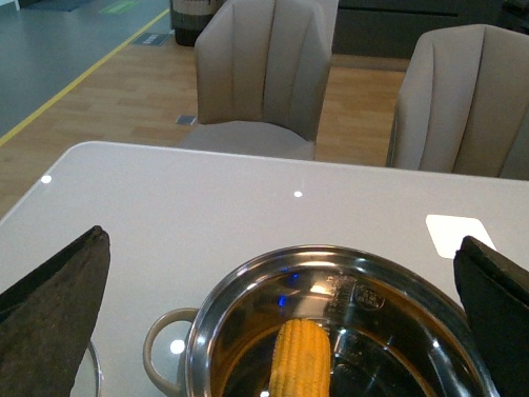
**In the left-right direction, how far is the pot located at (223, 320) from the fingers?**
2.4 centimeters left

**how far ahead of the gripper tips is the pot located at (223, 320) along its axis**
roughly 15.6 centimeters

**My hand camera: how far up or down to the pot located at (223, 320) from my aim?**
22.3 centimeters down

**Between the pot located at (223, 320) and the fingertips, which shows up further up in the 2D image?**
the fingertips

